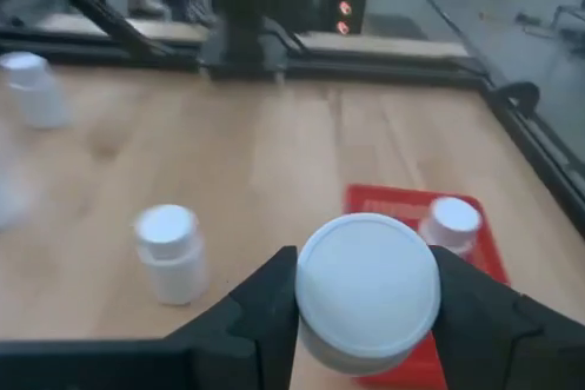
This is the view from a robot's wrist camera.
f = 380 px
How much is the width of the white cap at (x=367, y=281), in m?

0.035 m.

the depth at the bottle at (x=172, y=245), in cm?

24.3 cm.

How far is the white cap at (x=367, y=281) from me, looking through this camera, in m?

0.092 m.

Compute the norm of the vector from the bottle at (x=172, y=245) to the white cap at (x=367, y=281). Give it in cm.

18.5 cm.

